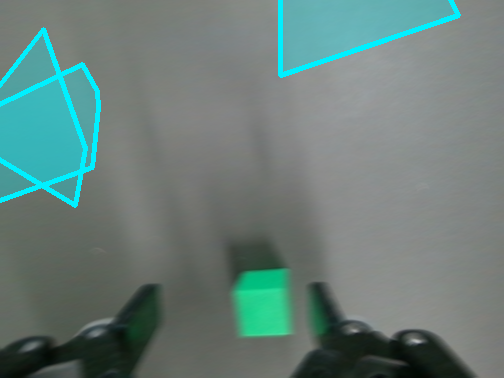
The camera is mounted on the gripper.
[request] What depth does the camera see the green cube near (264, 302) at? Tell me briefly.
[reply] Maybe 20.8 cm.
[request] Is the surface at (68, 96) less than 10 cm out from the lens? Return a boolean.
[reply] False
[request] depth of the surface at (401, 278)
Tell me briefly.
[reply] It's about 22.7 cm away.
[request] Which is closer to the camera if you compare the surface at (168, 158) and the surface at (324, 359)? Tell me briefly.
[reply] That would be the surface at (324, 359).
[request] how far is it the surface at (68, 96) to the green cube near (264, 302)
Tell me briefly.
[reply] My estimate is 21.7 cm.
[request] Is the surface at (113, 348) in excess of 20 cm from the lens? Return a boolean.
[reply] False
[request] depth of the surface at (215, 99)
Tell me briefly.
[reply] The camera is 22.5 cm from the surface at (215, 99).
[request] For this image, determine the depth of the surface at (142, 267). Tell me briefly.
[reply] Maybe 25.3 cm.
